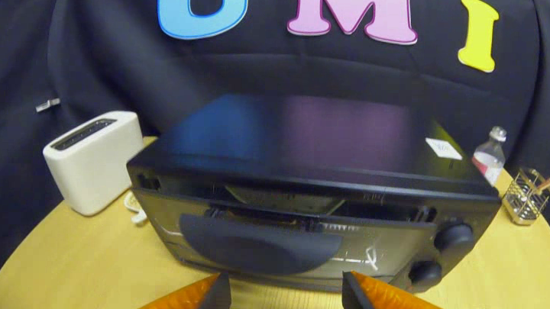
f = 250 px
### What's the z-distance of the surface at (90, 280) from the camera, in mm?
241 mm

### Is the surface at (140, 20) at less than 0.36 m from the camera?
No

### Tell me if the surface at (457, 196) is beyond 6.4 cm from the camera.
Yes

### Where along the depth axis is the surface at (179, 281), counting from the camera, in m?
0.257 m

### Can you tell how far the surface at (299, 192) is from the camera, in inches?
6.7 in

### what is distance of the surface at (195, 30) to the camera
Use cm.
66.1 cm

